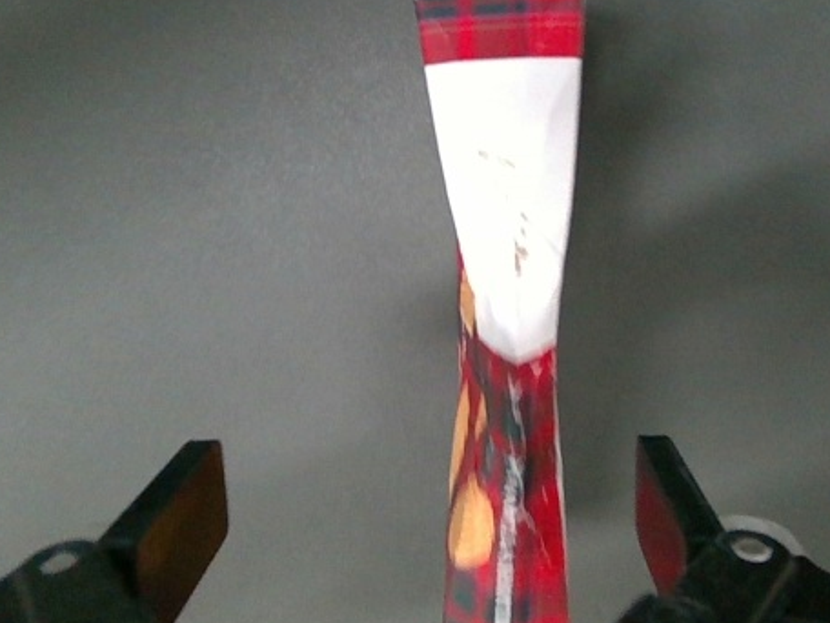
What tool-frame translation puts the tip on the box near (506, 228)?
The fingertips will meet the box near (506, 228) after a gripper-frame move of 0.8 in to the right, 1.8 in up and 0.9 in forward.
